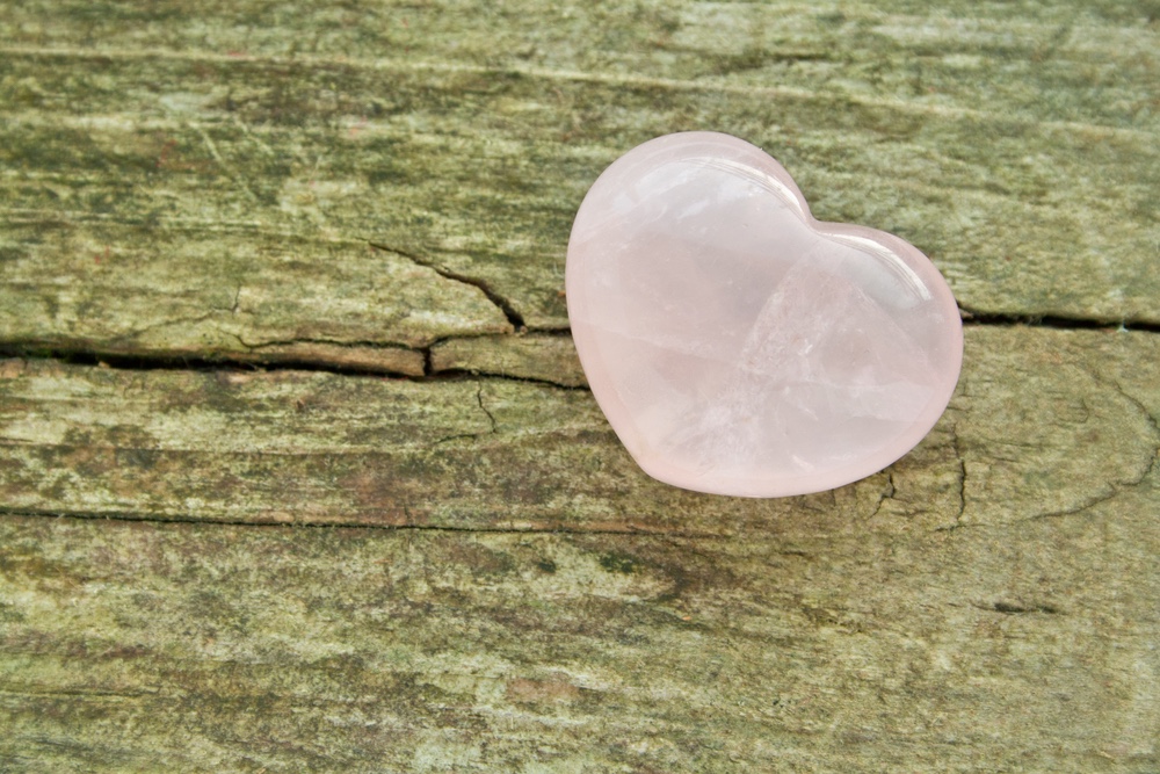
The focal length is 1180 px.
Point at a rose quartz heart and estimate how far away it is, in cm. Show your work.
Position in the image: (751, 324)
Endpoints: (577, 216), (925, 432)
Span in the image = √((925 - 577)² + (432 - 216)²) = 410 px
True span ≈ 4.1 cm
Depth = focal length × true span / span in the image = 1180 × 4.1 / 410 = 11.8 cm
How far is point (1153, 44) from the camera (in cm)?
13.4
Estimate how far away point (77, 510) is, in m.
0.131
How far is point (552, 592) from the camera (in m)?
0.128
